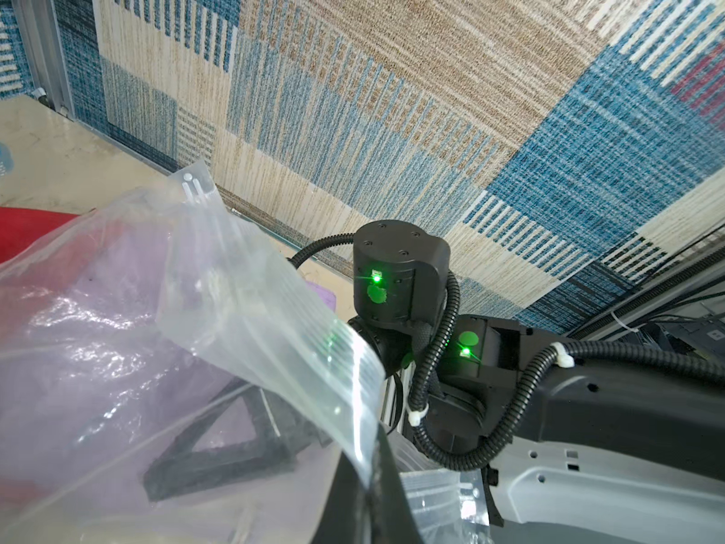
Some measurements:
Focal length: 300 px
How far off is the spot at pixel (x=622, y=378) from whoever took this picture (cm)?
Roughly 16.8 centimetres

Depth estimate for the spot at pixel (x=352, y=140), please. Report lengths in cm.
Roughly 44.8 centimetres

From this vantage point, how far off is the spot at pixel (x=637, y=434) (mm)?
Roughly 166 millimetres

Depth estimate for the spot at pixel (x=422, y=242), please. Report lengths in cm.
Roughly 20.2 centimetres

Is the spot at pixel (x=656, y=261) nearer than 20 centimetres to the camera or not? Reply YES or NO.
NO

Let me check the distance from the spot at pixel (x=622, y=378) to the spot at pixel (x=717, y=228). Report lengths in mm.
Roughly 407 millimetres

